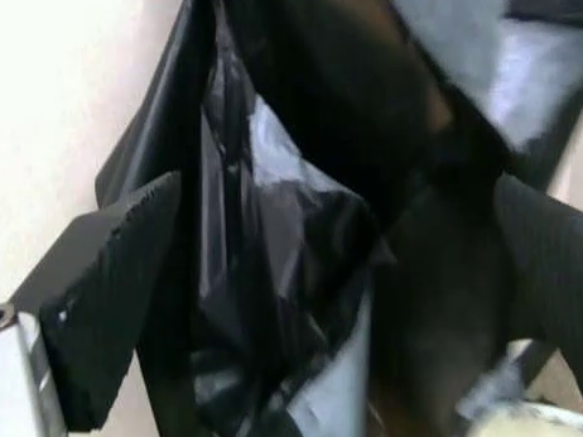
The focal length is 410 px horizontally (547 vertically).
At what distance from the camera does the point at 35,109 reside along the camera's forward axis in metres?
0.281

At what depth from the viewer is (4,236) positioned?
28.6 cm

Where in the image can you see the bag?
[282, 200]

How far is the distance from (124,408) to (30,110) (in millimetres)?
195

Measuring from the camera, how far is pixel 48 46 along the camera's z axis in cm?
27.7

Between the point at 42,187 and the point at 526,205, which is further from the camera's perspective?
the point at 42,187

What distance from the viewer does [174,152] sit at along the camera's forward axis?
28.2 centimetres

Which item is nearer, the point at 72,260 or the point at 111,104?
the point at 72,260

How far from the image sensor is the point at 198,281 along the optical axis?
288 mm

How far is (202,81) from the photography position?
288 mm

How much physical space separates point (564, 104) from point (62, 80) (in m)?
0.305

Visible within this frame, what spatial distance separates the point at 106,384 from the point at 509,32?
196 millimetres

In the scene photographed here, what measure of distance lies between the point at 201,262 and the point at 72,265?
0.675 feet

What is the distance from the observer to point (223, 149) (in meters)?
0.290

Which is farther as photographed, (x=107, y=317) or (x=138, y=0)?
(x=138, y=0)

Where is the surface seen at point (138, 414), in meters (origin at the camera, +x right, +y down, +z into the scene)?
(-0.131, 0.126, 0.362)

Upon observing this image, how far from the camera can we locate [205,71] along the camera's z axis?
0.947ft

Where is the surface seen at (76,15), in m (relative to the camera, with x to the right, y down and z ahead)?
(-0.149, -0.106, 0.282)
